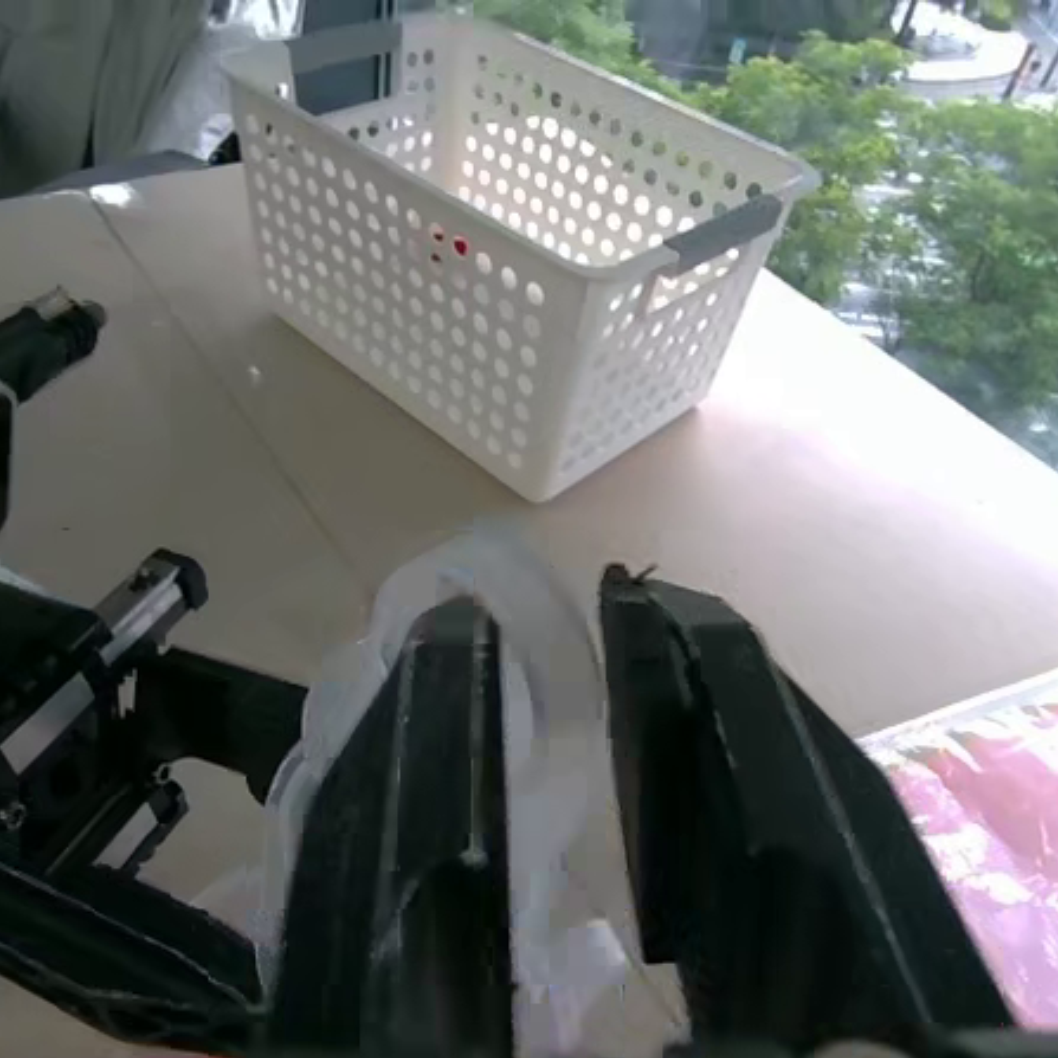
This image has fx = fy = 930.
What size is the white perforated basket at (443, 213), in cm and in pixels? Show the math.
Real size: about 27.4 cm
Edges: (232, 103), (721, 359)
Size in pixels = sqrt((721 - 232)^2 + (359 - 103)^2) = 552 px
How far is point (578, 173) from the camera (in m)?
0.514
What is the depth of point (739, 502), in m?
0.464
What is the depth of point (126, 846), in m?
0.184
